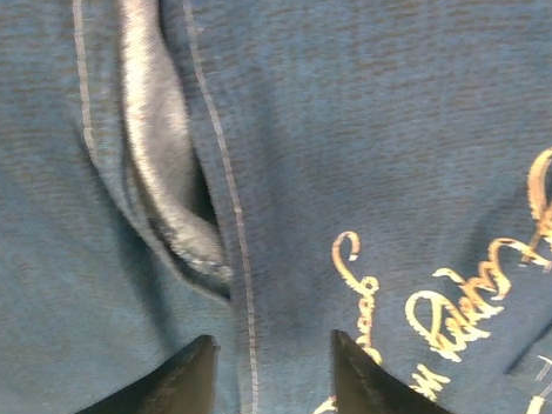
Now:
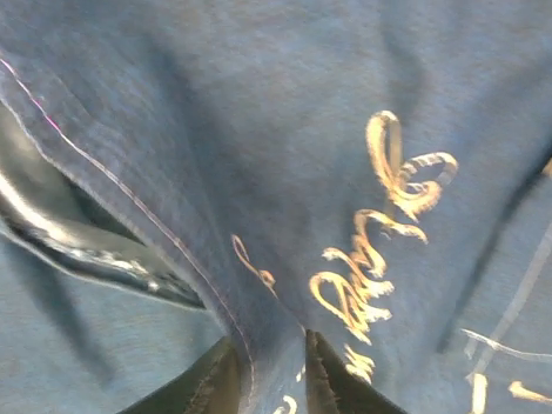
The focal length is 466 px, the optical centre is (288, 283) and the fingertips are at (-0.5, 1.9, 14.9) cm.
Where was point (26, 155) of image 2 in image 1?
[174, 140]
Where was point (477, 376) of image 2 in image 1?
[535, 399]
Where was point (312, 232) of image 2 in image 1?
[435, 249]
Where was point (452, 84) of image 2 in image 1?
out of view
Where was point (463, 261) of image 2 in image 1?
out of view
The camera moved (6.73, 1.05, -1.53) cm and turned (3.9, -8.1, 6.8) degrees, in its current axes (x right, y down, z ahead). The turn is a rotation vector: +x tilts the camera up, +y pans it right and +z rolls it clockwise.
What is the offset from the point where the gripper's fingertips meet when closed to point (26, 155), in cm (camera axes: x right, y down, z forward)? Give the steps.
Same point in image 1: (174, 140)
Lens distortion: small
With the camera's turn undone = (174, 140) rotated by (-3.9, 8.1, -6.8) degrees = (230, 187)
Disparity in x = 230 - 26 = 204 px
Pixels from centre = 230 - 288 = -58 px
Depth = (focal length * move right - pixels from centre * move ahead) / disparity = (466 * 6.73 - (-58) * (-1.53)) / 204 = (3136.18 - 88.74) / 204 = 3047.44 / 204 = 14.9 cm
Right of the camera ≈ -8.5 cm
Down from the camera ≈ -4.2 cm
Offset = (right, down, depth) - fingertips = (-8.5, -4.2, 14.9) - (-0.5, 1.9, 14.9) = (-8.0, -6.1, 0.0) cm
Between the fingers? no
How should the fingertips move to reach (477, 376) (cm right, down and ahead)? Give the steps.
Same point in image 1: (535, 399)
Lens distortion: small
With the camera's turn undone = (535, 399) rotated by (-3.9, 8.1, -6.8) degrees = (649, 408)
Disparity in x = 649 - 477 = 172 px
Pixels from centre = 649 - 288 = 361 px
Depth = (focal length * move right - pixels from centre * move ahead) / disparity = (466 * 6.73 - 361 * (-1.53)) / 172 = (3136.18 - (-552.33)) / 172 = 3688.51 / 172 = 21.4 cm
Right of the camera = (x - centre x) * depth / focal length = (477 - 288) * 21.4 / 466 = 8.7 cm
Down from the camera = (y - centre y) * depth / focal length = (376 - 283) * 21.4 / 466 = 4.3 cm
Offset = (right, down, depth) - fingertips = (8.7, 4.3, 21.4) - (-0.5, 1.9, 14.9) = (9.2, 2.4, 6.5) cm
Between the fingers? no
